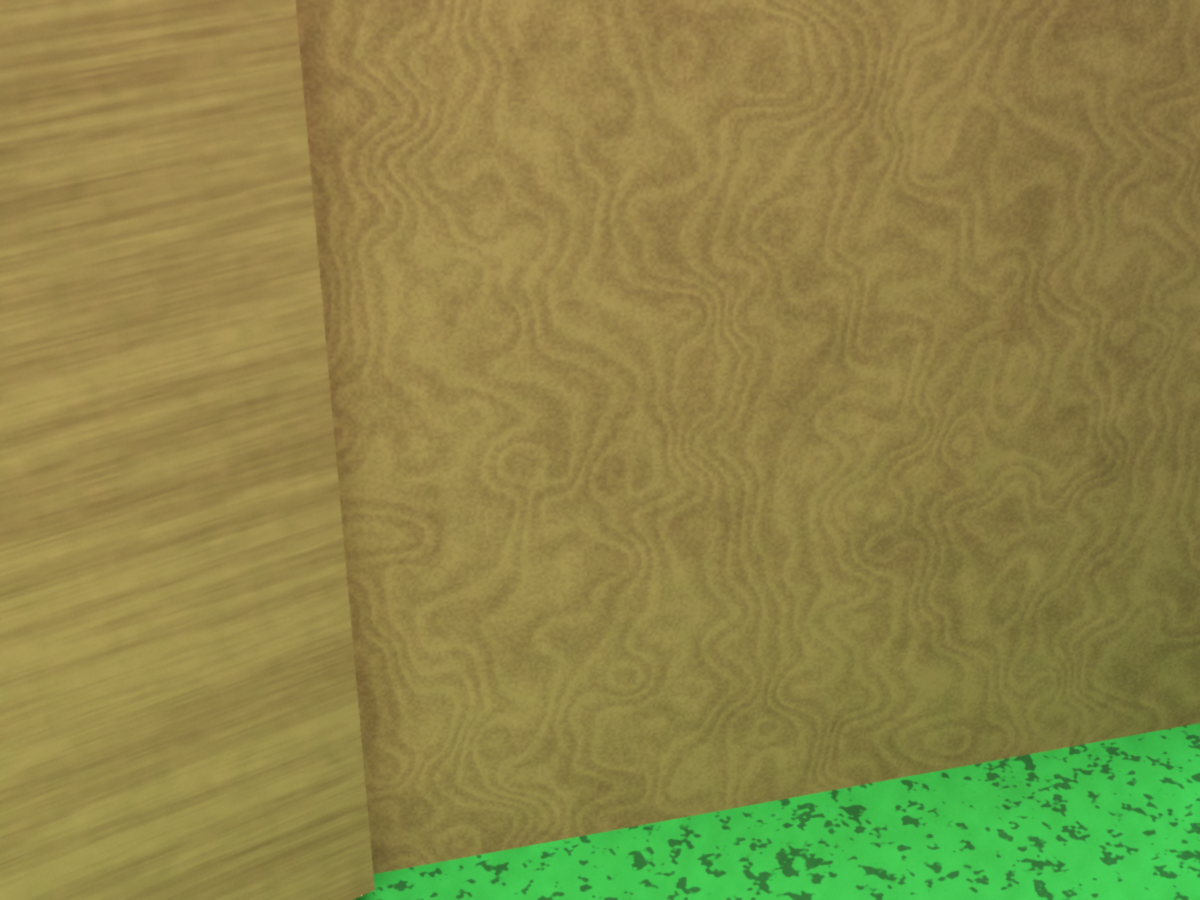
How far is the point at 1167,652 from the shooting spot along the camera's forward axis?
527 millimetres

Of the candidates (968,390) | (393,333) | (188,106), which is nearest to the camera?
(188,106)

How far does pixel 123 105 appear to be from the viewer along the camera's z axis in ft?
1.19

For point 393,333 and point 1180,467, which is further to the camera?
point 1180,467

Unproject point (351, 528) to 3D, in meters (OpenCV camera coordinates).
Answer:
(-0.058, 0.018, 0.442)

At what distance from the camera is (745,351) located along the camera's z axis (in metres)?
0.45

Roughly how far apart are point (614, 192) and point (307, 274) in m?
0.07

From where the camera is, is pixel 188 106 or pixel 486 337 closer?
pixel 188 106

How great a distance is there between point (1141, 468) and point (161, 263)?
262 mm

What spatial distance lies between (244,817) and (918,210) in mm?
214

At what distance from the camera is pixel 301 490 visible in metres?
0.42

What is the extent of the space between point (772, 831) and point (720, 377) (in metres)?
0.13

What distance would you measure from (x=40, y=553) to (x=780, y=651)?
0.639 feet

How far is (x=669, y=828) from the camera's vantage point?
0.50 meters

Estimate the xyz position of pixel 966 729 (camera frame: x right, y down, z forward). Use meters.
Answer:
(0.101, 0.077, 0.520)

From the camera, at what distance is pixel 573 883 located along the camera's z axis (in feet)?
1.59

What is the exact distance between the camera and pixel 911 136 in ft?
1.43

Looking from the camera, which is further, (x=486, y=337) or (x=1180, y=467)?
(x=1180, y=467)

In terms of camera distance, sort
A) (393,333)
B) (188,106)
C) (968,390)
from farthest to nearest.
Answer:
(968,390)
(393,333)
(188,106)

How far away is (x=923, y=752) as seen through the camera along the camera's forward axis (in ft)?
1.71

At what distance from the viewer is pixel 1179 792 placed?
1.686 feet

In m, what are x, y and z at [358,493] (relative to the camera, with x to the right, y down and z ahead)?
(-0.056, 0.010, 0.438)

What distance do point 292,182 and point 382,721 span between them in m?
0.15
